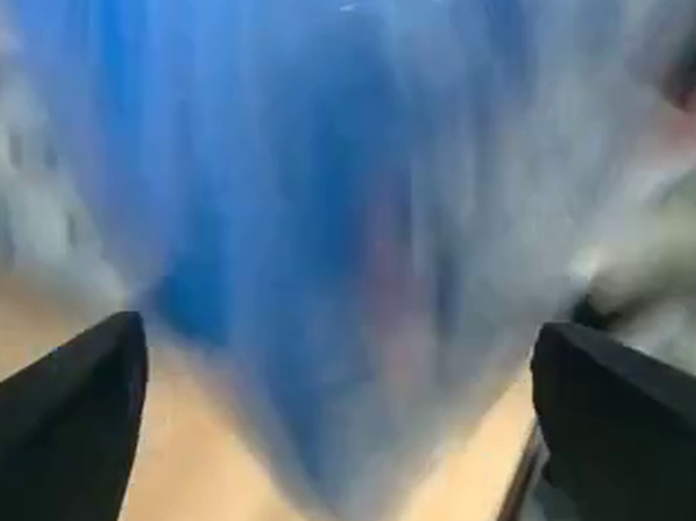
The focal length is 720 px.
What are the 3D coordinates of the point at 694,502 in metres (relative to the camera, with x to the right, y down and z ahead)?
(0.035, 0.024, 0.077)

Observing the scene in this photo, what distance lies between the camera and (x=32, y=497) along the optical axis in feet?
0.219

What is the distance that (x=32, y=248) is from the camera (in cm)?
32.9

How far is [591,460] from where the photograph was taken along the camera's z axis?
0.311 feet

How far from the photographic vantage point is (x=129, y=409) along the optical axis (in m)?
0.095

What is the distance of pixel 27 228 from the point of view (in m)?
0.330

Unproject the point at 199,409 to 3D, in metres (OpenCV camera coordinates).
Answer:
(-0.076, 0.076, 0.363)

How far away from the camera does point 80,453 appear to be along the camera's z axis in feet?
0.257

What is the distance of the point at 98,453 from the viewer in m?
0.084

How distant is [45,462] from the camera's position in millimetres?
69

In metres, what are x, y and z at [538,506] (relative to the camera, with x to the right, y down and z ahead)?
(0.126, 0.165, 0.504)

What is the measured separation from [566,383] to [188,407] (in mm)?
287

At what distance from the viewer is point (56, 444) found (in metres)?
0.072
